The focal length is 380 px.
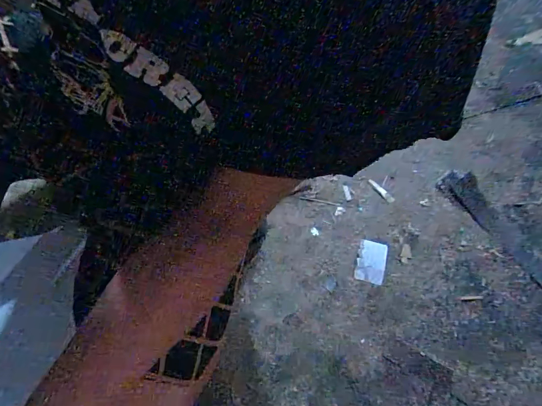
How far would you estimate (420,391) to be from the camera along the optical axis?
640 millimetres

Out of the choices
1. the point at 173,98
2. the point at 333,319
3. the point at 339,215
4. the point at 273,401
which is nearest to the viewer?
the point at 173,98

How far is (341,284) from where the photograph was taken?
2.381 feet

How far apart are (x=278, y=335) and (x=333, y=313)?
0.111 metres

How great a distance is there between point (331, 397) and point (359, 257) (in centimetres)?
25.4

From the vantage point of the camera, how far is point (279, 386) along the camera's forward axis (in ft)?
2.098

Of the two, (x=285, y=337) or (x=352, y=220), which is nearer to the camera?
(x=285, y=337)

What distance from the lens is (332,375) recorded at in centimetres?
64.8

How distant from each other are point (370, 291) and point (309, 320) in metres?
0.127

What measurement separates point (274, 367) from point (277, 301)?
0.115m

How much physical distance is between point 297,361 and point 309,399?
6.1cm

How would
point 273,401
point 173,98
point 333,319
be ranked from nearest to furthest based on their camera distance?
point 173,98
point 273,401
point 333,319

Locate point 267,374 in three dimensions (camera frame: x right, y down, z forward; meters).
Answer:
(-0.006, 0.295, 0.650)

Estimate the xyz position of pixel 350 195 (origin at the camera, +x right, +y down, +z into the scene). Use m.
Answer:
(0.165, -0.016, 0.786)

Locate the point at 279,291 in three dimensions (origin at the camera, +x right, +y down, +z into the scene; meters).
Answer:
(0.016, 0.167, 0.716)

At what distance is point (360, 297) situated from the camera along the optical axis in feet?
2.327

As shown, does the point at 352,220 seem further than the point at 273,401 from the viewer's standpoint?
Yes

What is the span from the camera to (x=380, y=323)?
0.680 meters

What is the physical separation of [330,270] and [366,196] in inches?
6.93

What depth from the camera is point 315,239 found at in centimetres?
74.7

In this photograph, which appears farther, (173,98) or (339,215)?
(339,215)

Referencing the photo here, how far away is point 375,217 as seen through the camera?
75.9 centimetres

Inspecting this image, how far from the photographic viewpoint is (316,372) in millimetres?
645
